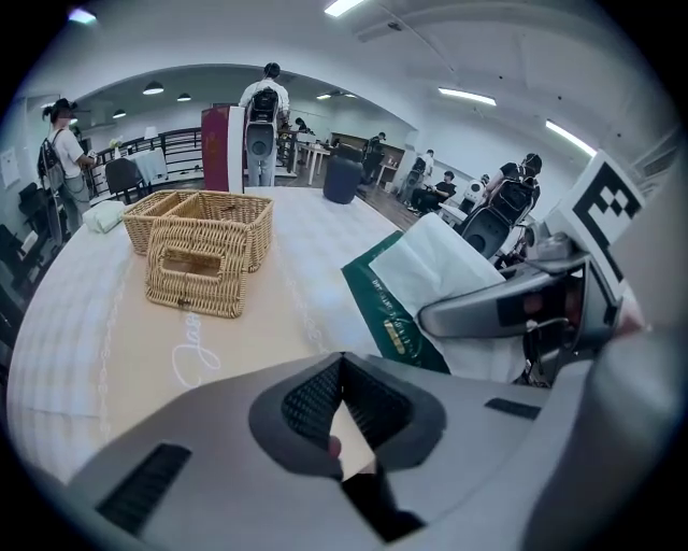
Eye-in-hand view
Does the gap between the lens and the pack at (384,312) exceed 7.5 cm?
yep

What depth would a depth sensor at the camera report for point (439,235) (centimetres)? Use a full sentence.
Along the camera's viewing axis, point (439,235) is 11.6 cm out.

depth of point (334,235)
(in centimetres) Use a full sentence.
Point (334,235) sits 42.9 cm from the camera.

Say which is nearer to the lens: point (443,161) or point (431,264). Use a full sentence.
Comparing point (443,161) with point (431,264), the nearer to the camera is point (431,264).

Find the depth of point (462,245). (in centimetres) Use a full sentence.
The camera sees point (462,245) at a depth of 11.0 cm.

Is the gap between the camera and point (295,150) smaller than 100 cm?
nope

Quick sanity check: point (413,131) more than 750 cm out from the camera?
nope

